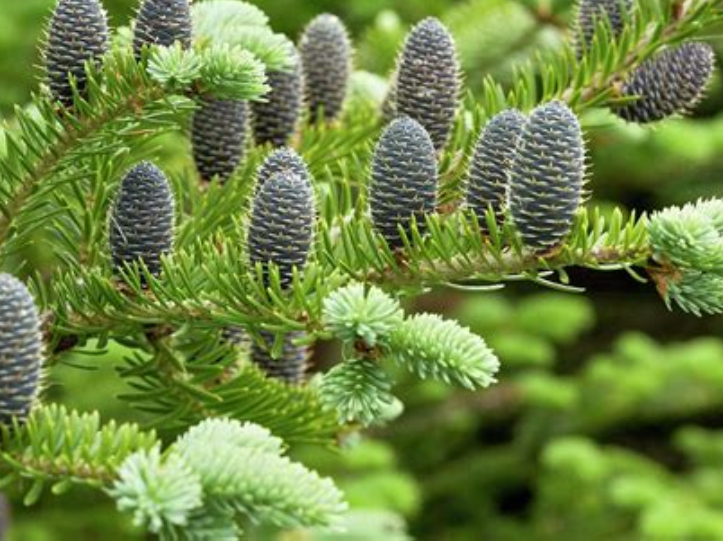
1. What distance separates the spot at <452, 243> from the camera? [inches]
About 30.7 inches.
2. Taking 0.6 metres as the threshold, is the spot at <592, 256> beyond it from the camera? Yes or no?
Yes.
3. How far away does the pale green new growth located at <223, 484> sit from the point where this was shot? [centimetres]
About 68.4 centimetres.
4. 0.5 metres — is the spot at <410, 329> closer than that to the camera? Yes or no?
No.
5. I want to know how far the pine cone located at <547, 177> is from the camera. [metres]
About 0.760 metres.
